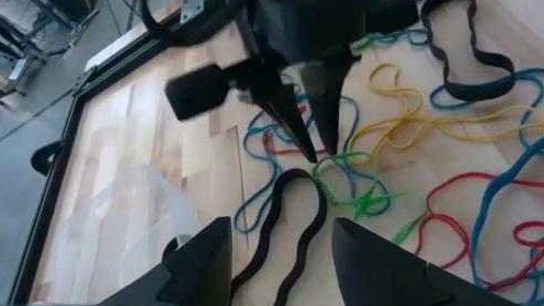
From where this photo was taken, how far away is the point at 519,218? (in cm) 24.3 cm
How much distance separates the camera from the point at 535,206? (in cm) 24.2 cm
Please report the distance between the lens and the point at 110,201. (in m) 0.492 m
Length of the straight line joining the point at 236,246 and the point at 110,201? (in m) 0.248 m
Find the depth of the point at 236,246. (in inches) 13.5 in
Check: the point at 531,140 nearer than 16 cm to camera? no
